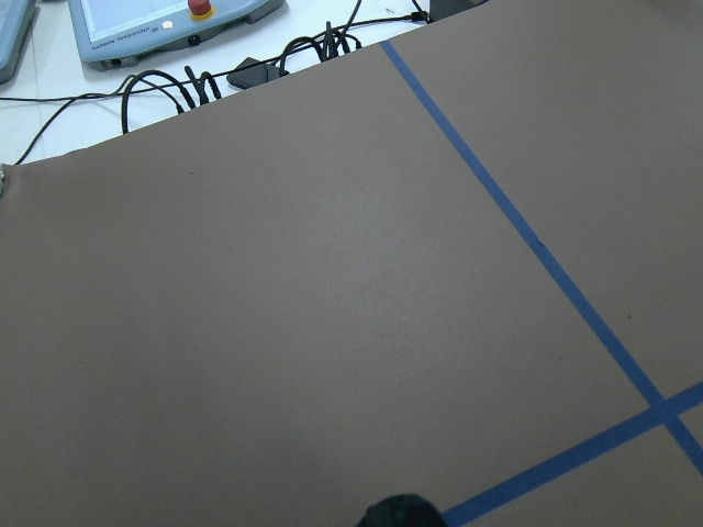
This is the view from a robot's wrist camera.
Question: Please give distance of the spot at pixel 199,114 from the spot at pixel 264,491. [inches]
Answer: around 13.2in

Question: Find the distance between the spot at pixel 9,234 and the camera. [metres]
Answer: around 0.417m

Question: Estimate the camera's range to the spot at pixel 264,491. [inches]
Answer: around 11.6in

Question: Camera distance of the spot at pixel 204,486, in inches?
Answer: around 11.7in

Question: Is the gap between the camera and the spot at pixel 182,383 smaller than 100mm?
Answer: no

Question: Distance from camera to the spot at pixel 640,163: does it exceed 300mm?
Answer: yes

